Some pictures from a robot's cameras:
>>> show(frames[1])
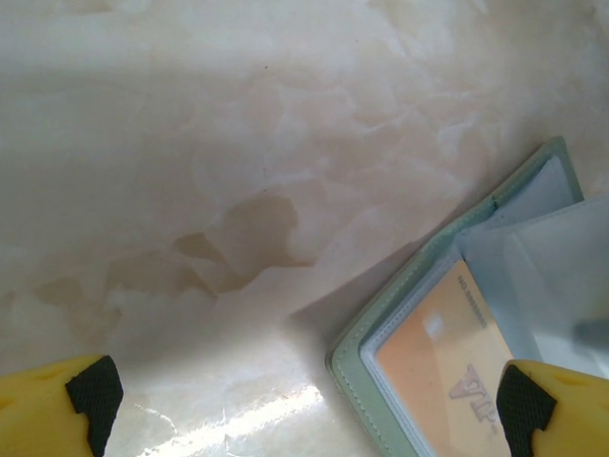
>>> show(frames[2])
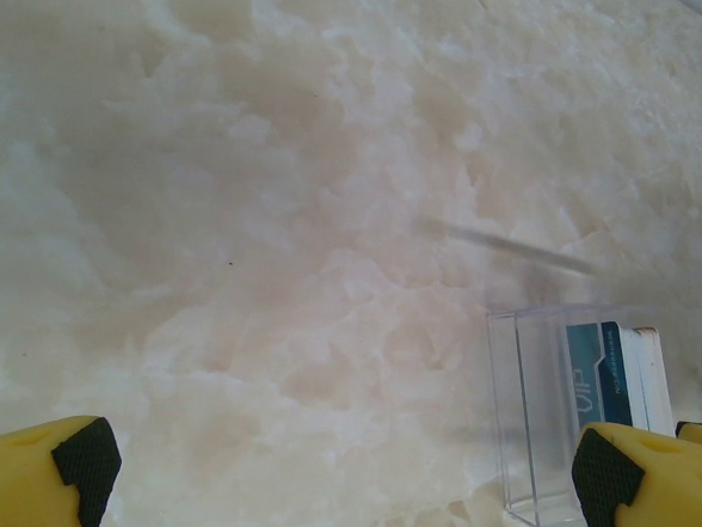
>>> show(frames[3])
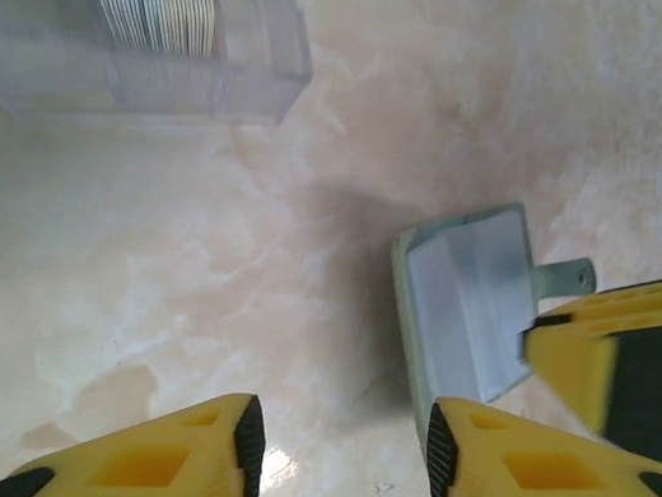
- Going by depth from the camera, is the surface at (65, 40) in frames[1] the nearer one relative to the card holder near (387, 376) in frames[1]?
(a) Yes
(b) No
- (a)
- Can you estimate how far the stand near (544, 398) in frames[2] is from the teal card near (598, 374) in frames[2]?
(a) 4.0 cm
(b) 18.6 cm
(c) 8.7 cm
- (a)
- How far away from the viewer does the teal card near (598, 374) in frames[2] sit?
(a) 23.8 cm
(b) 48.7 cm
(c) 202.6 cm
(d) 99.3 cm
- (a)
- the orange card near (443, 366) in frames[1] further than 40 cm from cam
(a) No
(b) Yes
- (a)
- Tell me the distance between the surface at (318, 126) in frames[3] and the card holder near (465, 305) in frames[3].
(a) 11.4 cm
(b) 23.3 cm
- (a)
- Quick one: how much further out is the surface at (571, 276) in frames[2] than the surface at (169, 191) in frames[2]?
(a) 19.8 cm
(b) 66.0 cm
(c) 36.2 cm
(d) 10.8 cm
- (d)
